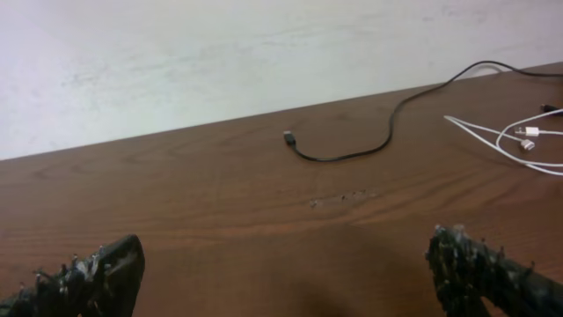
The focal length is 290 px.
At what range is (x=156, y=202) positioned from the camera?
418 millimetres

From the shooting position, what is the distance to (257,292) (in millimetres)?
269

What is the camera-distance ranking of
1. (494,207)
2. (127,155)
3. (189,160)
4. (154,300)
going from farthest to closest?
1. (127,155)
2. (189,160)
3. (494,207)
4. (154,300)

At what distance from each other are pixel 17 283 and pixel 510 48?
2.867 ft

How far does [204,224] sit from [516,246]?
1.079 feet

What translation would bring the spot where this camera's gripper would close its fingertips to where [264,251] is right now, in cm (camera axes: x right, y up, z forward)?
(-1.6, -6.7, 21.4)

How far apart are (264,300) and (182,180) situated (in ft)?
0.86

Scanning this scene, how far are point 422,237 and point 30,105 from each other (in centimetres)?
78.0

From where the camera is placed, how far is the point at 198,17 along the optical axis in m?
0.53

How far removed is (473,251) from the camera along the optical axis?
0.07 metres

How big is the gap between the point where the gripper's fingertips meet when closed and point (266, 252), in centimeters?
22.3

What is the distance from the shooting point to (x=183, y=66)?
22.51 inches

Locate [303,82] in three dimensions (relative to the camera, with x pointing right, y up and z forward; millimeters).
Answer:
(52, 154, 589)

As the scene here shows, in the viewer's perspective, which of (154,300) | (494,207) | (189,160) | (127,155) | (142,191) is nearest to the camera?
(154,300)

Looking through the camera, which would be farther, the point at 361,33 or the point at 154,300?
the point at 361,33

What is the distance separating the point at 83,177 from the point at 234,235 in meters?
0.37

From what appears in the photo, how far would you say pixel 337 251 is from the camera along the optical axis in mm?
292

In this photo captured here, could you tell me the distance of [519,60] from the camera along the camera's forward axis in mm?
569

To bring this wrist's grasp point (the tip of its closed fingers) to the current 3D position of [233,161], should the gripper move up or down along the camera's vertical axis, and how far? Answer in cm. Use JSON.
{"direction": "up", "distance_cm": 2.7}

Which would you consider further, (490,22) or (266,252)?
(490,22)

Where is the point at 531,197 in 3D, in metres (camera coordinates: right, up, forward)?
(0.272, -0.044, 0.304)

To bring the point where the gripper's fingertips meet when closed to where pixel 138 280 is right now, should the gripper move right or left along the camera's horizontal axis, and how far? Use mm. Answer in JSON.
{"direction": "left", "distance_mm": 46}

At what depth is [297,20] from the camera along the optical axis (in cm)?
53.0

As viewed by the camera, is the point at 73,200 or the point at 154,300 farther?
the point at 73,200

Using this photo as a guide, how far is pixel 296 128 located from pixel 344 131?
0.09 metres

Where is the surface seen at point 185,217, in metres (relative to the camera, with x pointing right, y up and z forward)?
(-0.125, -0.080, 0.381)

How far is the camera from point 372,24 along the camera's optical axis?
20.97 inches
